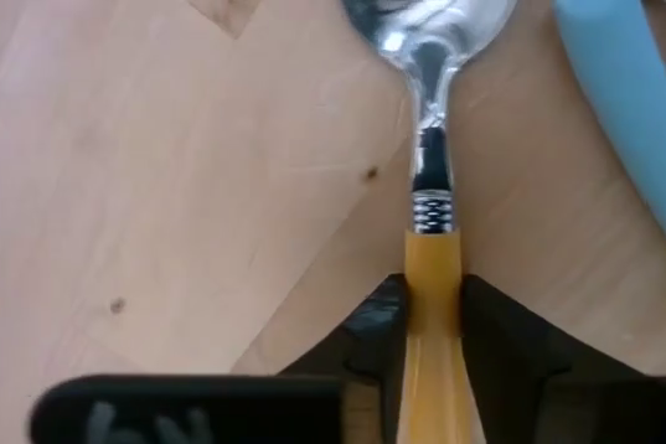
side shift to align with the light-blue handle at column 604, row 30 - 3.2 cm right
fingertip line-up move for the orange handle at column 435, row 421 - 0.2 cm right; 2.8 cm down
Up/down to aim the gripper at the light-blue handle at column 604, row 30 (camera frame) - up
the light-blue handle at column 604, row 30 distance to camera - 7.9 cm
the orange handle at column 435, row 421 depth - 10.5 cm
